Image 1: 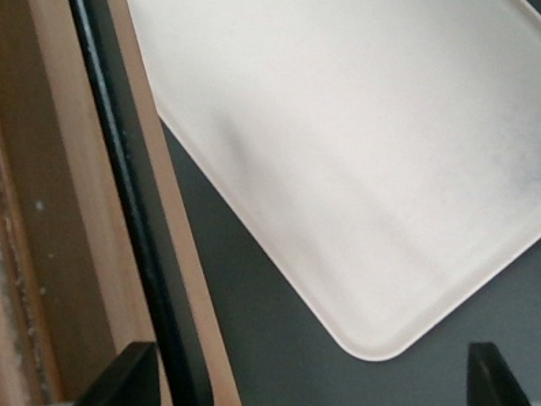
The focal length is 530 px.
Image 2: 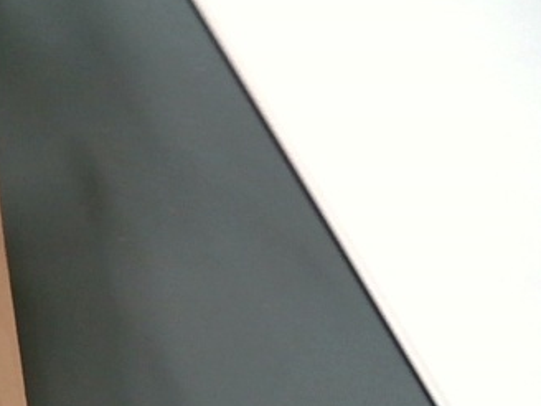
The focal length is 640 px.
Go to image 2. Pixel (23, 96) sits 37.7 cm from the camera.
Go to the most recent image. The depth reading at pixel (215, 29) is 36.3 cm.
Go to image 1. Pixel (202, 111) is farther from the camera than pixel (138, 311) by 22.0 cm.
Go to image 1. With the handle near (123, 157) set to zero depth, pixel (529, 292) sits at 17.4 cm.
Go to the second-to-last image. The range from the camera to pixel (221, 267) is 42.1 cm.
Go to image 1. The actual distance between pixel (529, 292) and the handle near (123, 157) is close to 29.8 cm.
